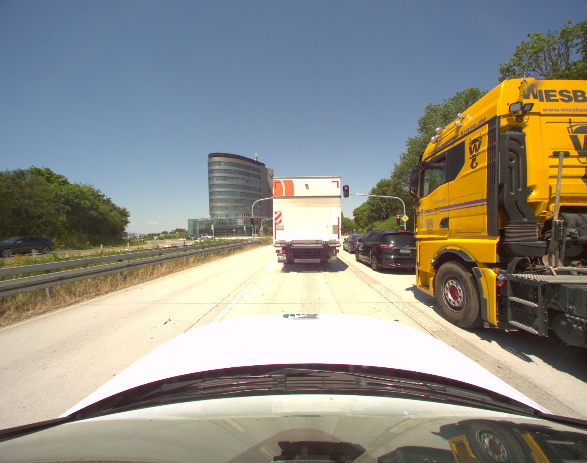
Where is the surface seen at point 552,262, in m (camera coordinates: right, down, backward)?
(3.26, 0.41, -2.81)

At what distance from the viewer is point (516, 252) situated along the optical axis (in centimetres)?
292

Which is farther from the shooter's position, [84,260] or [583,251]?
[84,260]

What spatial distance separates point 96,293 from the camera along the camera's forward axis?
18.4 feet

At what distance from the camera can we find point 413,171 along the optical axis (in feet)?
15.2

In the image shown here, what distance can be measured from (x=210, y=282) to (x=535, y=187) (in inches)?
296

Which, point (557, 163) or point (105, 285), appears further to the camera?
point (105, 285)

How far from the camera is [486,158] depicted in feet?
10.0

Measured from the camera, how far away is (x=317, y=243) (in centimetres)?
805

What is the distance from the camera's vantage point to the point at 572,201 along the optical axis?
297 cm

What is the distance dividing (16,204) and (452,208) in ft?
115

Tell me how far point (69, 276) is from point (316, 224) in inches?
281

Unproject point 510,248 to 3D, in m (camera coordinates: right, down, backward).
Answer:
(2.79, 0.24, -2.88)

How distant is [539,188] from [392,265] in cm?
552

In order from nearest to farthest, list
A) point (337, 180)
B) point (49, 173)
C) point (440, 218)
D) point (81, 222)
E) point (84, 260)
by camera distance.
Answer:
point (440, 218) → point (84, 260) → point (337, 180) → point (49, 173) → point (81, 222)

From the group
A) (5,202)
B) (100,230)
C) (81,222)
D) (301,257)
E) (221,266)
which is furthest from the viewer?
(100,230)

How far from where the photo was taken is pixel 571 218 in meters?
2.92

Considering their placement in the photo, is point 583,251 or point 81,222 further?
point 81,222

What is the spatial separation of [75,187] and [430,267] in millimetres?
39006

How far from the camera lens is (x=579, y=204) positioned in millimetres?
2942

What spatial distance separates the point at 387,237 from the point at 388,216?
1797 inches

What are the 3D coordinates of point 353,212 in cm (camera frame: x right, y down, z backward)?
(1867, -577, -7388)

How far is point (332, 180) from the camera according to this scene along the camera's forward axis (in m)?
8.26
